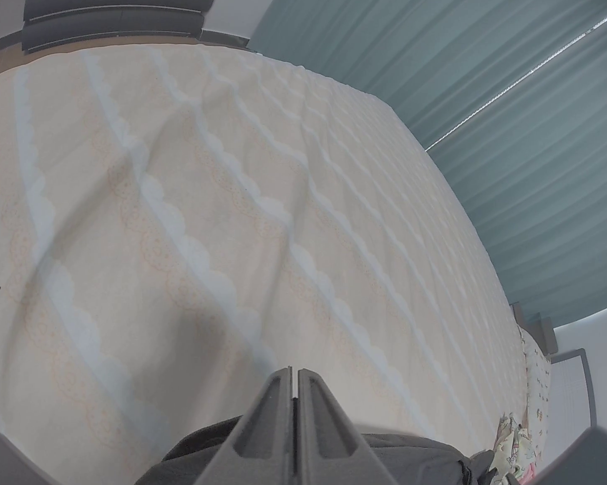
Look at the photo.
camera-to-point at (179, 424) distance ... 7.7 cm
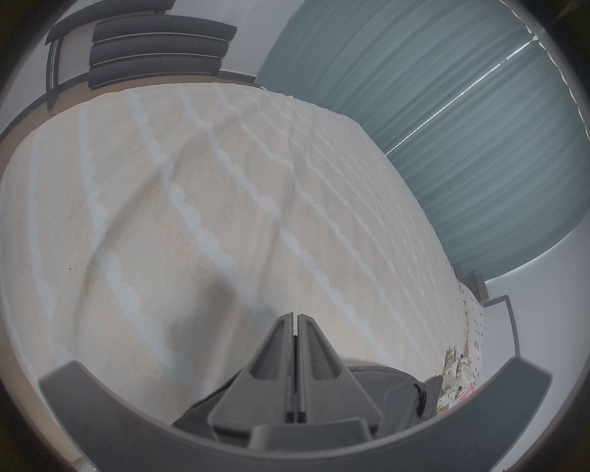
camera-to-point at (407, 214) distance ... 54.5 cm
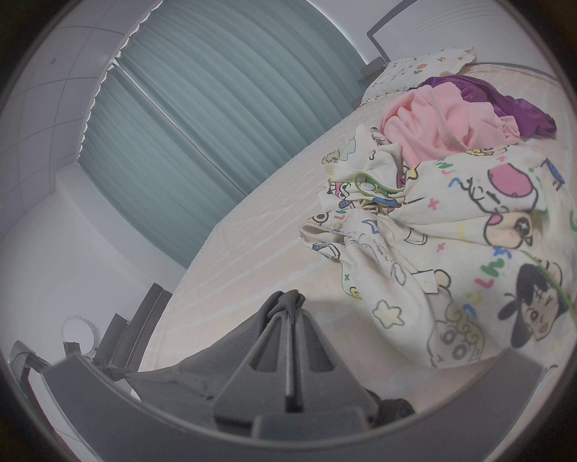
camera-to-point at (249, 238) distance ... 45.5 cm
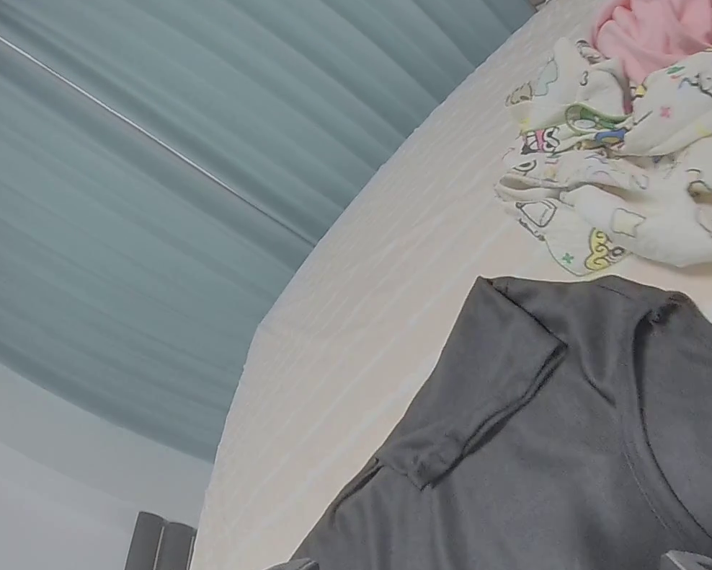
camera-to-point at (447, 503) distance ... 20.1 cm
